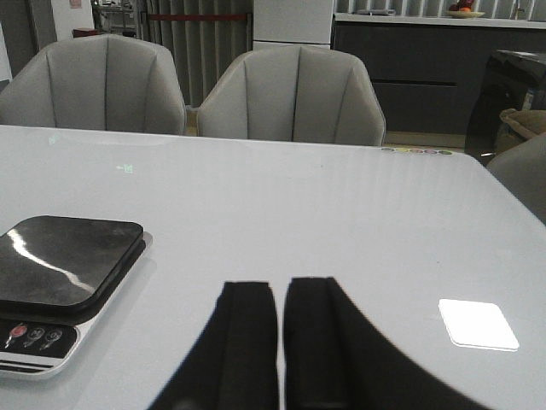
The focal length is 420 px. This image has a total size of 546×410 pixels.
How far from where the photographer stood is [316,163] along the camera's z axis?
764mm

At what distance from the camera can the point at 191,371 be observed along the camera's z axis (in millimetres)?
80

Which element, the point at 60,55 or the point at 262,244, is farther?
the point at 60,55

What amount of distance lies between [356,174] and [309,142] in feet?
1.46

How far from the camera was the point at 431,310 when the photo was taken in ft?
1.32

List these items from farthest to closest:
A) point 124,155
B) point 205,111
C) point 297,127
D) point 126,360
1. point 297,127
2. point 205,111
3. point 124,155
4. point 126,360

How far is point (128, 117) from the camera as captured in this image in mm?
1166

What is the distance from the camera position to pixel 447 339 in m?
0.37

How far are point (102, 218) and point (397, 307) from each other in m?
0.38

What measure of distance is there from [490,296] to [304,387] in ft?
1.36

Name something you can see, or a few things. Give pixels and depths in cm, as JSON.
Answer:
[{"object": "scale", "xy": [64, 283], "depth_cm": 36.3}]

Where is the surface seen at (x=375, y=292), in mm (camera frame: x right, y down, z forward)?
(106, 98, 425)

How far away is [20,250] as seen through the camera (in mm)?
407

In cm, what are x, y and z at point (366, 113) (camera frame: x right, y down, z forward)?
(23.2, -19.8, 102.0)

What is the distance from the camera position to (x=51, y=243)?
0.42 m

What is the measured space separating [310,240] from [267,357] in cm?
43.2

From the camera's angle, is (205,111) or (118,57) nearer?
(205,111)

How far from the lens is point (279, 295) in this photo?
1.364 ft
